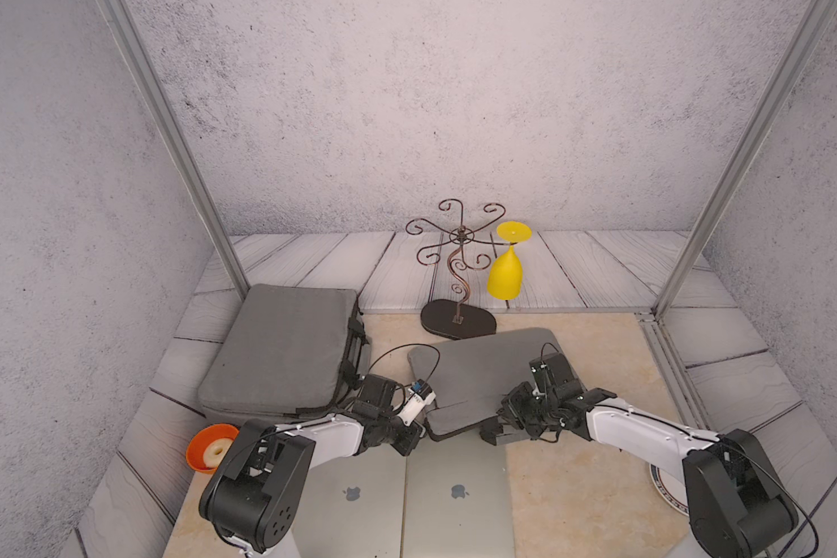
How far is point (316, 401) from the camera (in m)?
0.948
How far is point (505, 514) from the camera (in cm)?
86.2
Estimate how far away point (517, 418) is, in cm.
82.0
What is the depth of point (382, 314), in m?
1.239
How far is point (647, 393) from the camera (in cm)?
105.5
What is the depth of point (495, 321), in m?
1.182
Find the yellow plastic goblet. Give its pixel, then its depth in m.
(504, 269), 0.979 m
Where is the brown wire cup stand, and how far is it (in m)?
(458, 318), 1.180 m
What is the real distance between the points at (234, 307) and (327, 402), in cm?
41.4
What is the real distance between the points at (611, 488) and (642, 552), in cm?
12.6
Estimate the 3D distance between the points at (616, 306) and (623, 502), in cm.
61.0
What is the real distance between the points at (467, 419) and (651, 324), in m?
0.672
